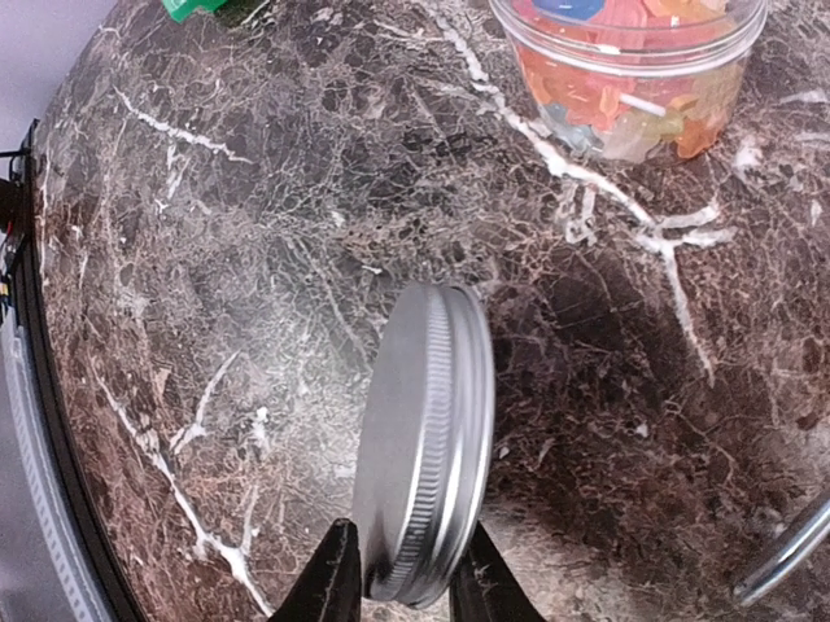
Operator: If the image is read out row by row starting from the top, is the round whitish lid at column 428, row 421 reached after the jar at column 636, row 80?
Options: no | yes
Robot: yes
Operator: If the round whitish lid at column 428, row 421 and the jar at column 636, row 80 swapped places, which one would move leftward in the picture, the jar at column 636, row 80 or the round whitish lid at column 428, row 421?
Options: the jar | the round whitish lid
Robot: the jar
